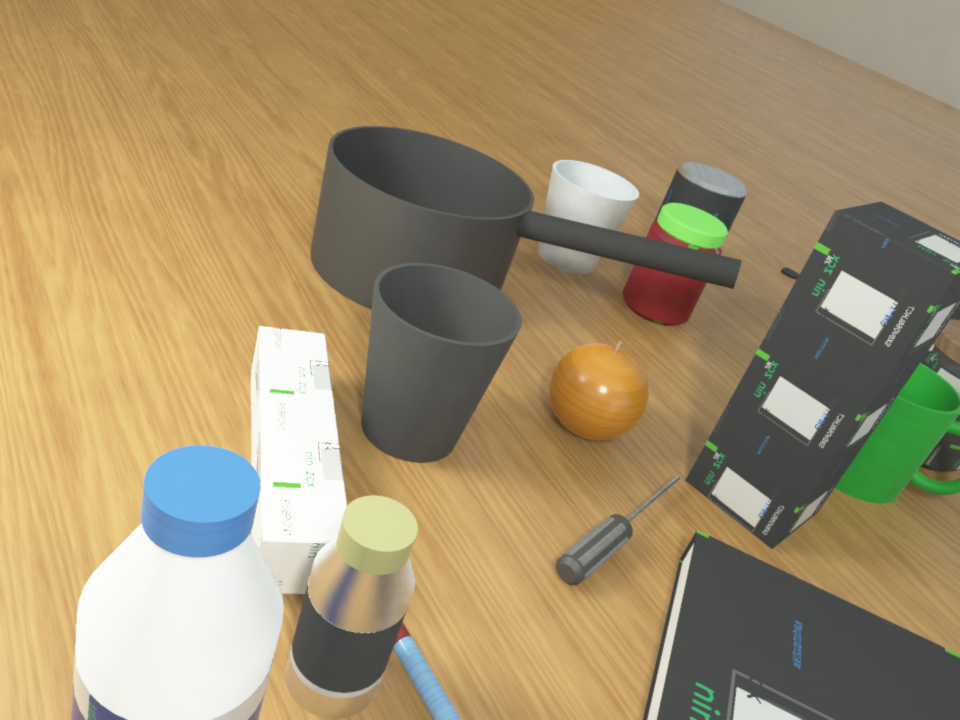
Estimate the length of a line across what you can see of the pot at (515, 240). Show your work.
Actual size ≈ 32.1 cm
Edge pixels: (318, 207), (736, 278)
Size in pixels = √((736 - 318)² + (278 - 207)²) = 424 px
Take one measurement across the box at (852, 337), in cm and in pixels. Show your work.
Actual size ≈ 21.9 cm
Edge pixels: (747, 528), (918, 220)
Size in pixels = √((918 - 747)² + (528 - 220)²) = 352 px
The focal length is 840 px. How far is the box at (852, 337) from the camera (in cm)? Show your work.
Depth = focal length · actual size / size in pixels = 840 · 21.9 / 352 = 52.3 cm
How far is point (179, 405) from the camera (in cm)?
49.9
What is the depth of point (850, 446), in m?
0.528
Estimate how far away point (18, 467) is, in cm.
42.5
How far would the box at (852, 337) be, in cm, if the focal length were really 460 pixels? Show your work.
Depth = focal length · actual size / size in pixels = 460 · 21.9 / 352 = 28.6 cm
